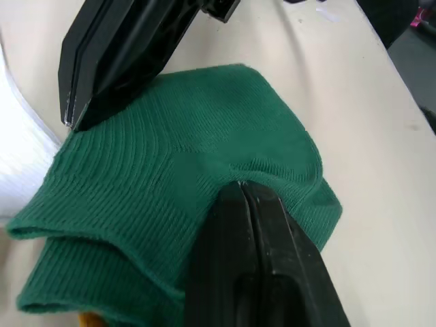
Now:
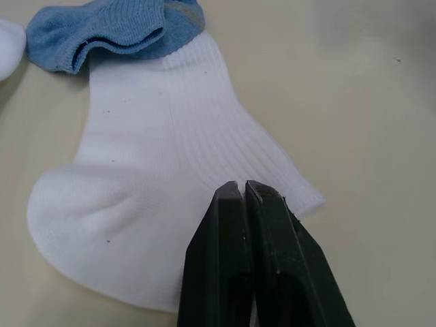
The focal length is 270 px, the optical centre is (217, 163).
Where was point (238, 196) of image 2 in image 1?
on the gripper
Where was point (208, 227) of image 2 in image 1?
on the gripper
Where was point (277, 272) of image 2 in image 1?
on the gripper
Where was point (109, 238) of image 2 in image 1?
out of view
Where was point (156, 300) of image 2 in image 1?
out of view
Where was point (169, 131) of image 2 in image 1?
out of view
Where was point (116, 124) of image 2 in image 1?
out of view
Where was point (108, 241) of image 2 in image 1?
out of view
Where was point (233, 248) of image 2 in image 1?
on the gripper
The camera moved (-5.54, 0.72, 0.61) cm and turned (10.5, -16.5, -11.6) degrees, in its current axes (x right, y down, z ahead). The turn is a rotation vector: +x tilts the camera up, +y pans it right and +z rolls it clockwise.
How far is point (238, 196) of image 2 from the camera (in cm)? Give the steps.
Match in image 1: it moves with the camera, so can't triangulate
Estimated depth: about 8.1 cm
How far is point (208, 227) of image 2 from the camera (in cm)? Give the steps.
Match in image 1: it moves with the camera, so can't triangulate
Estimated depth: about 7.0 cm
